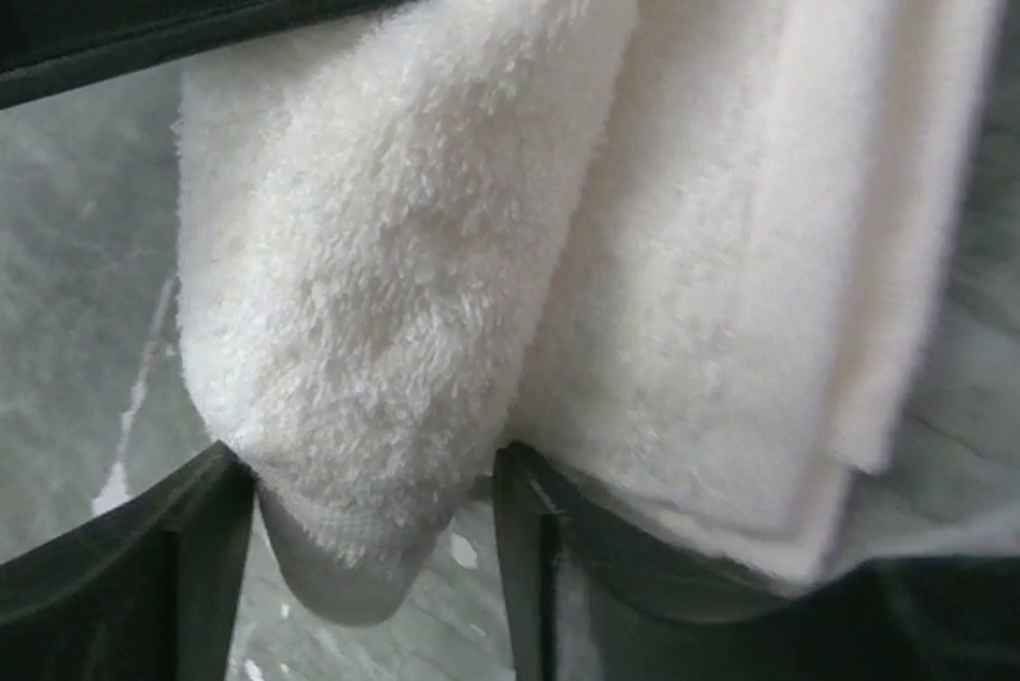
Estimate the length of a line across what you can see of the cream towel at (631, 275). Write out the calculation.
True size ~ 11.2 cm
Endpoints: (179, 275), (937, 275)
Apparent size = 937 - 179 = 758 px
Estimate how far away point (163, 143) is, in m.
0.217
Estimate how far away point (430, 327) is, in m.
0.113
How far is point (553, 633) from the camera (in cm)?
8.4
